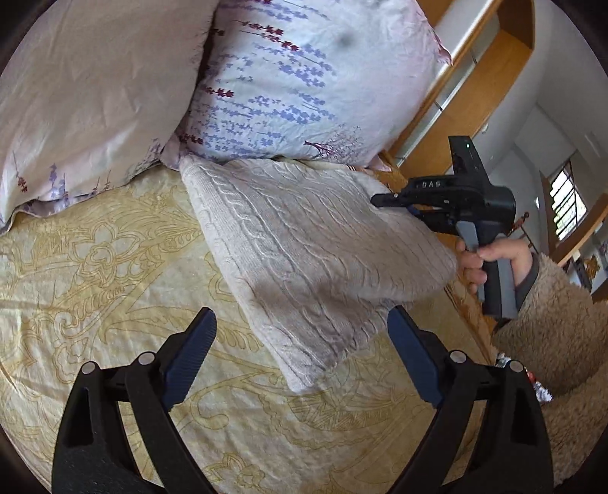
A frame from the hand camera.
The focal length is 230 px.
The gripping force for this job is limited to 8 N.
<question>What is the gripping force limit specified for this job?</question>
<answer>The gripping force limit is 8 N.</answer>
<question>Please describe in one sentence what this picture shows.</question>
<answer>A cable-knit item lies on a bed with a patterned cover and pillows, while a person at the right holds a black and grey handheld device and two gripper jaws extend into the foreground.</answer>
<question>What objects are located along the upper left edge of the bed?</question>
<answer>Pillows with printed covers</answer>
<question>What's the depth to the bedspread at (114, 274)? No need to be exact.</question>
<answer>14 cm</answer>
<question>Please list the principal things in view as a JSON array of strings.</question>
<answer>["pillows", "cable-knit fabric item", "patterned bed cover", "black and grey handheld device", "hand", "fuzzy brown sleeve", "gripper jaws", "wooden furniture", "window"]</answer>
